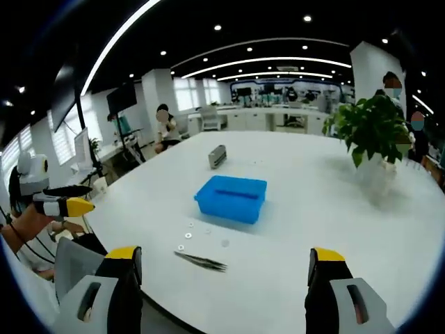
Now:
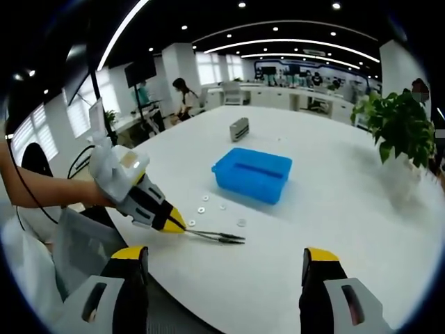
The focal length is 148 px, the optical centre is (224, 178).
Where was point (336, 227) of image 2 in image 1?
[315, 235]
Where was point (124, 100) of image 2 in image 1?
[106, 128]
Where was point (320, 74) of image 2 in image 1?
[294, 89]
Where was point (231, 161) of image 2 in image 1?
[212, 189]
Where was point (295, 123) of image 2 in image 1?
[271, 144]
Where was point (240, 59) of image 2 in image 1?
[217, 82]
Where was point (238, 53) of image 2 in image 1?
[214, 76]
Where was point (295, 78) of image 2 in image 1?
[270, 97]
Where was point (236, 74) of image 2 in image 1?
[212, 97]
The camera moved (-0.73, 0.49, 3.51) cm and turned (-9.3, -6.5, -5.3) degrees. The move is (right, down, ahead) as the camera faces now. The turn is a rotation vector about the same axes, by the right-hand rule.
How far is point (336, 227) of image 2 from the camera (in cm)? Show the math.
Same point in image 1: (315, 235)
Lens distortion: too large to triangulate
Depth by eye ≈ 22.5 cm
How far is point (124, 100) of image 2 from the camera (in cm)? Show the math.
Same point in image 1: (106, 128)
Lens distortion: too large to triangulate
Depth by eye ≈ 314.1 cm
